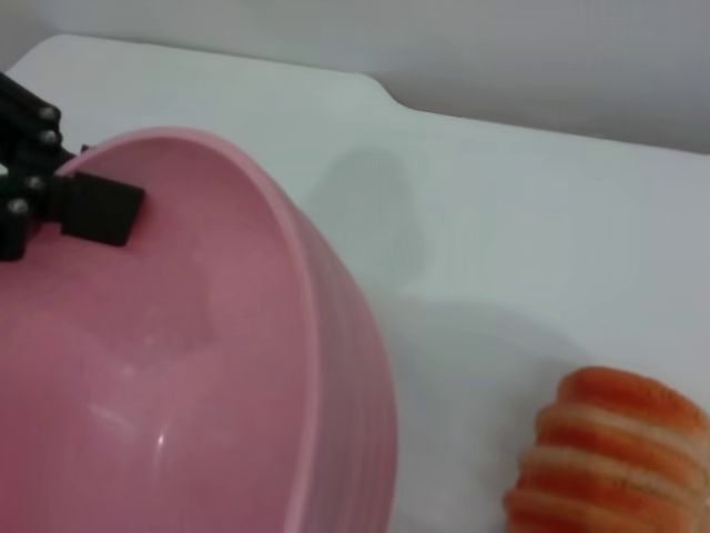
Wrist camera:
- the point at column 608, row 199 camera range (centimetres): 30
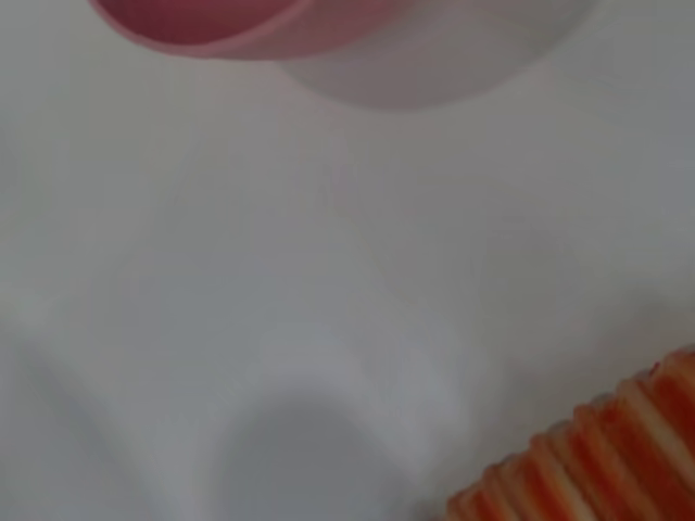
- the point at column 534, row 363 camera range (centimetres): 21
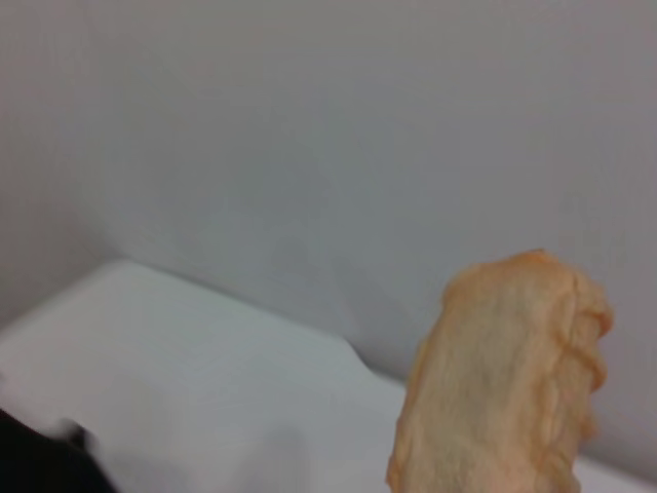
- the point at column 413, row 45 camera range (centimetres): 36
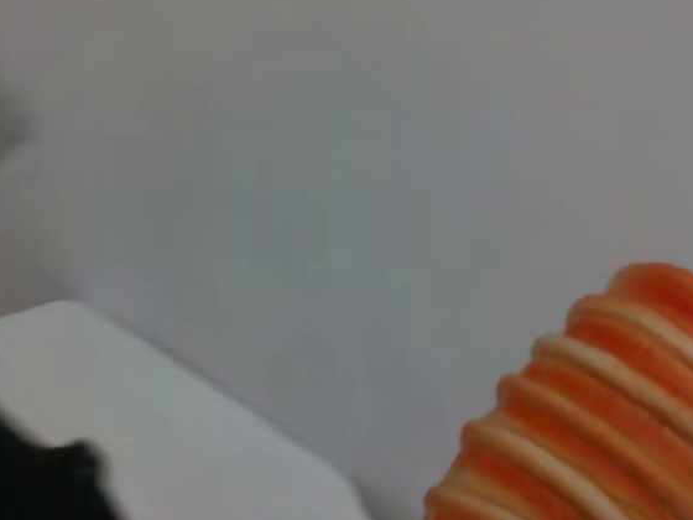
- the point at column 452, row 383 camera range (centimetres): 45
